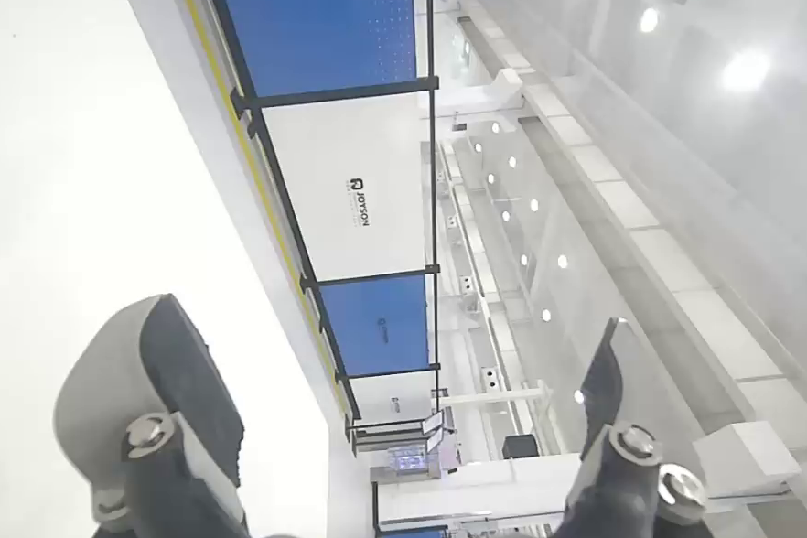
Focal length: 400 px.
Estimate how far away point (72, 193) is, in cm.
25.2
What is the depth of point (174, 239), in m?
0.367
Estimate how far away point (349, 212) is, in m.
2.018
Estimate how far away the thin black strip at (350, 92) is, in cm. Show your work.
Real span ~ 86.1 cm
Opposite edges: (245, 104), (439, 82)
Span in pixels = sqrt((439 - 245)**2 + (104 - 82)**2) = 195 px
Depth = focal length * real span / span in pixels = 400 * 86.1 / 195 = 176.6 cm
